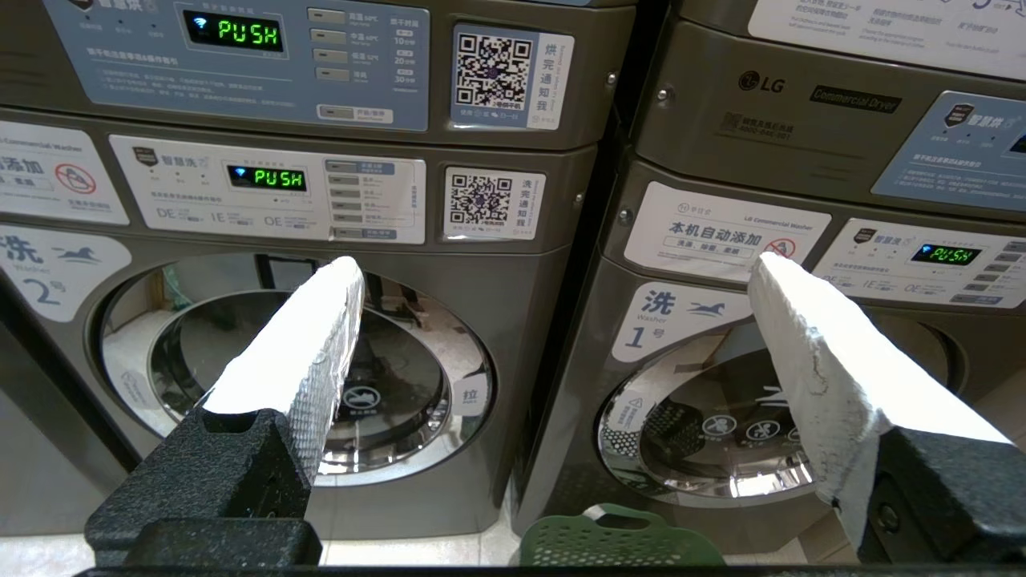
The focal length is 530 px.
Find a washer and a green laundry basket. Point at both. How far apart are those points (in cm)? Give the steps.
Washer: at (671, 439), depth ≈ 87.9 cm
Green laundry basket: at (567, 542), depth ≈ 101.1 cm
Gap across the image ≈ 28.7 cm
Depth gap = 101.1 - 87.9 = 13.2 cm
Distance = √(gap across the image² + depth gap²) = √(28.7² + 13.2²) = 31.6 cm
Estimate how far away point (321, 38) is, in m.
0.418
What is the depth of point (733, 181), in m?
0.515
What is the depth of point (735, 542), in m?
1.203
